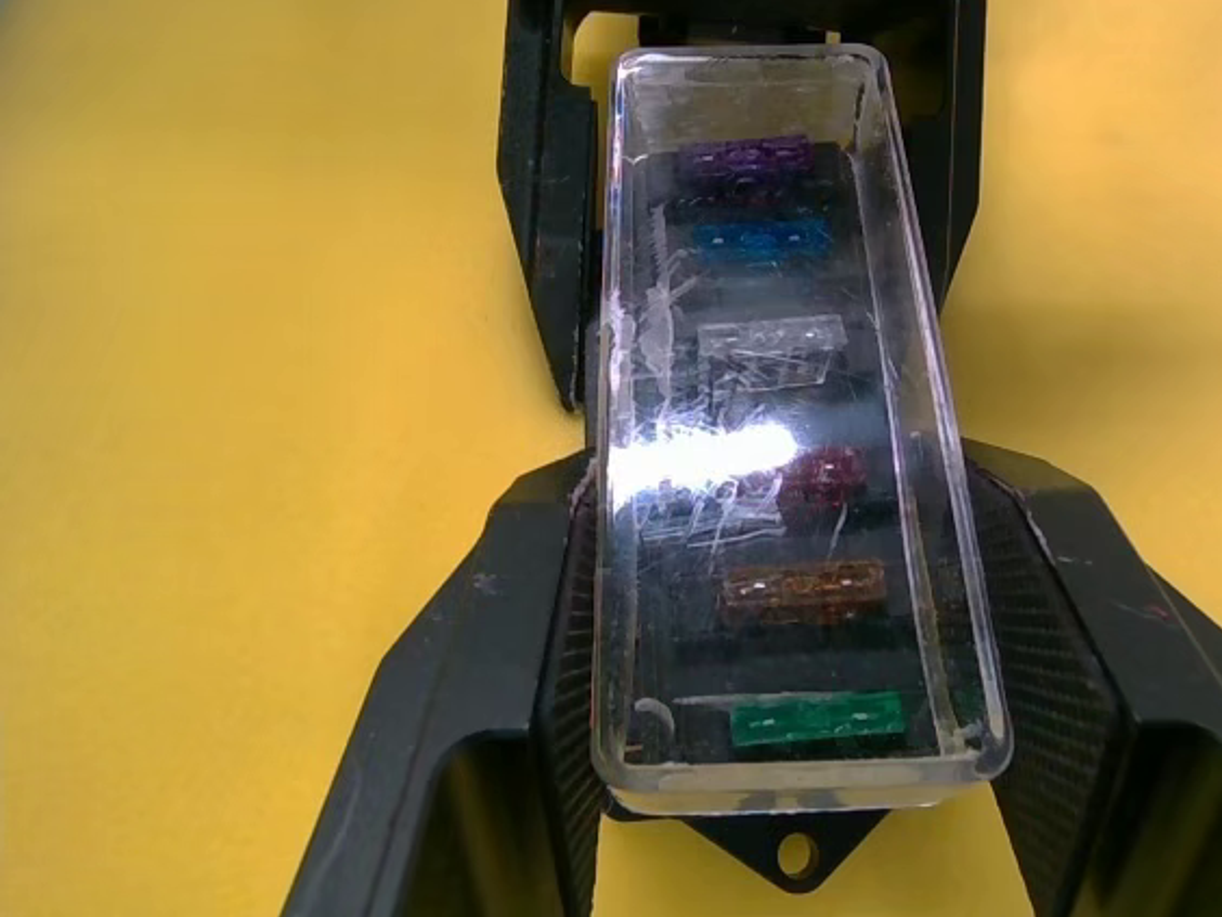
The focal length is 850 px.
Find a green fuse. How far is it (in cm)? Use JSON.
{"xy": [850, 714], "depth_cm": 7.9}
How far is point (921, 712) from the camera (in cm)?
7.8
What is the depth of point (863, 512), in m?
0.089
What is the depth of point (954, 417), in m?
0.091
